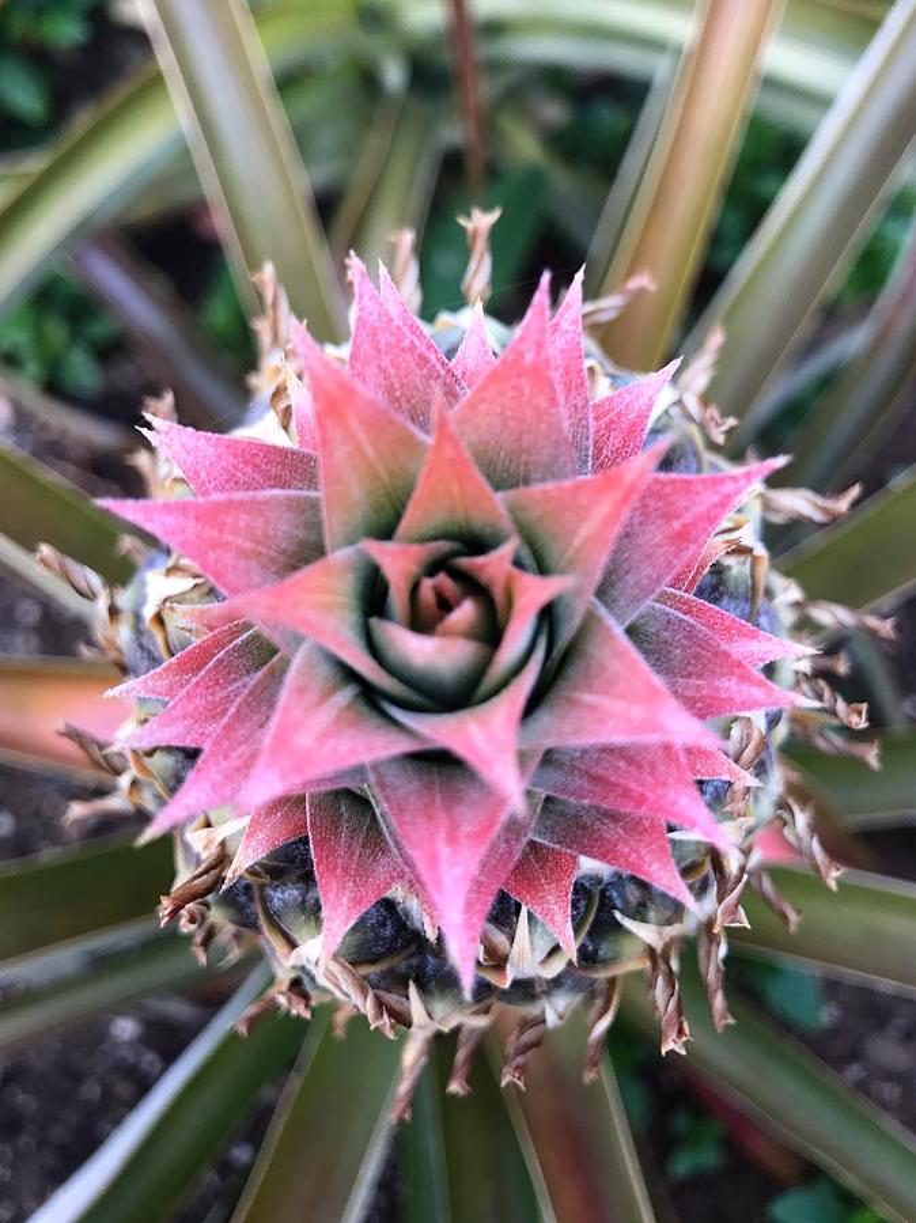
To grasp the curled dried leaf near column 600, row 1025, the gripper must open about 0.3 centimetres.
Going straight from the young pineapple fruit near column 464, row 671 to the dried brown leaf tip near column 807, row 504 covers 9.5 centimetres.
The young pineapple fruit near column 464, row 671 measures 9.9 centimetres across.
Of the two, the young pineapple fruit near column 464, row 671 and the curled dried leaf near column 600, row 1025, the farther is the curled dried leaf.
